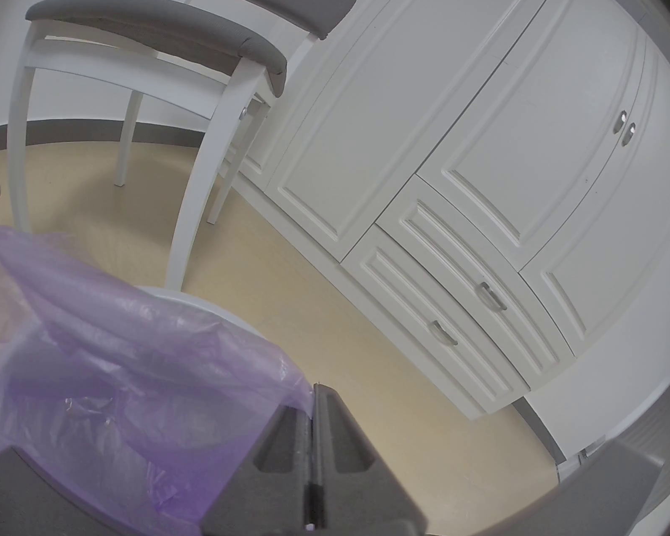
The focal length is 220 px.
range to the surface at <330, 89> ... 586 mm
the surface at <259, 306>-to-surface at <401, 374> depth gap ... 136 mm
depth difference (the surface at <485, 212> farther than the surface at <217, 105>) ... 356 mm
